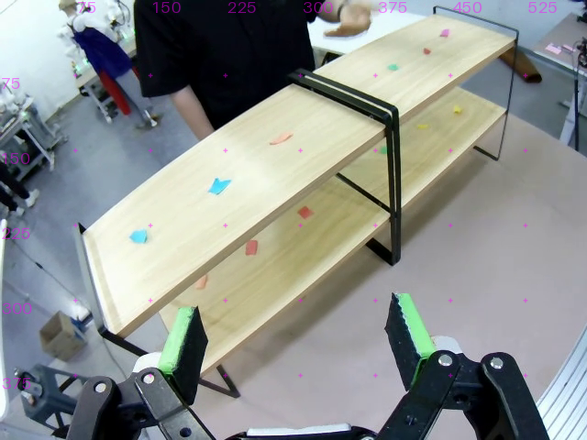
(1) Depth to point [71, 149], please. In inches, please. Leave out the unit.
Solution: 138
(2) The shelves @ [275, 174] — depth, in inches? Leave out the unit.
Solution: 15
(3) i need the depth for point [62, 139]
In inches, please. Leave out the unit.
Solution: 150
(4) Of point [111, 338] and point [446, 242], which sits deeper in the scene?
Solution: point [446, 242]
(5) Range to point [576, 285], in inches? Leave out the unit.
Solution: 19
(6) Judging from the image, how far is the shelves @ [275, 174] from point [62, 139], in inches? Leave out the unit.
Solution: 192
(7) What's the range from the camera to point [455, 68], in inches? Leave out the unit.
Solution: 17
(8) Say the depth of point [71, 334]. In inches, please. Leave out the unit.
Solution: 63
